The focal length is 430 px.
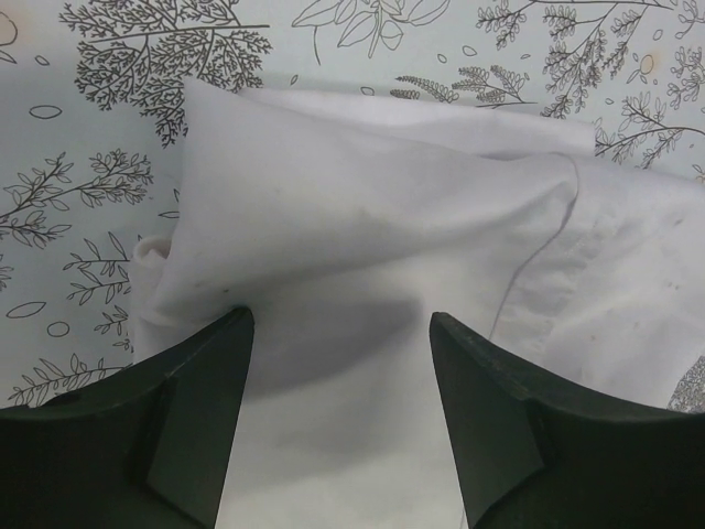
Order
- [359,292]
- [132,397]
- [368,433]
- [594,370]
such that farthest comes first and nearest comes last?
[594,370] → [368,433] → [359,292] → [132,397]

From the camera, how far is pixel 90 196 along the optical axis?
13.7 centimetres

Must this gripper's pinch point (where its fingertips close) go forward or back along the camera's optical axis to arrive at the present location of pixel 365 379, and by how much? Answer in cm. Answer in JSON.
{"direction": "forward", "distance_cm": 2.6}

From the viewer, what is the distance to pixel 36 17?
0.390 ft

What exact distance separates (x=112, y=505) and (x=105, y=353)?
0.330ft

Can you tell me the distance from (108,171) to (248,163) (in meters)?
0.05

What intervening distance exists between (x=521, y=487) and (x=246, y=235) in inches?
3.85

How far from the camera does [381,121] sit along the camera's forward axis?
0.16 metres

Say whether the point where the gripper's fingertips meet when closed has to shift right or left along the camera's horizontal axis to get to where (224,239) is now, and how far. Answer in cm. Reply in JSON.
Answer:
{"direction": "left", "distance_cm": 3.5}

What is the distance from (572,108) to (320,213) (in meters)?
0.14

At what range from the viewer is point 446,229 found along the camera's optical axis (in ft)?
0.51

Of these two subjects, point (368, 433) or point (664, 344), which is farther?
point (664, 344)

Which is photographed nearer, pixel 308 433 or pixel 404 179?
pixel 404 179

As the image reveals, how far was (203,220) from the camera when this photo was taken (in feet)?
0.43

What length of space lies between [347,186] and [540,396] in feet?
0.28

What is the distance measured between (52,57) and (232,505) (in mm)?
171

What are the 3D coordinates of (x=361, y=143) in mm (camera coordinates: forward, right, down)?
(144, 6, -41)

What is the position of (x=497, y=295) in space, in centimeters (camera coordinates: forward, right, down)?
(19.1, 6.8, 1.2)

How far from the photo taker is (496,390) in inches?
3.37

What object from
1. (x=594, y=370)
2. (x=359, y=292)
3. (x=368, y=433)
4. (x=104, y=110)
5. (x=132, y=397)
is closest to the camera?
(x=132, y=397)

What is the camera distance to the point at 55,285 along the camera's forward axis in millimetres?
140

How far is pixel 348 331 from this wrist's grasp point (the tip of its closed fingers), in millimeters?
16

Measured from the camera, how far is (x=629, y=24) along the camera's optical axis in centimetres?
19.9

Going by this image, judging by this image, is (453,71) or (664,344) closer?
(453,71)

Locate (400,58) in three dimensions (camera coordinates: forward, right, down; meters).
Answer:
(0.162, 0.021, -0.079)

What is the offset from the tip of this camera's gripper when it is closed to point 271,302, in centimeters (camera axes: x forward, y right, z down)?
(0.1, -2.4, -0.6)

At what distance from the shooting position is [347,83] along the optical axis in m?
0.16
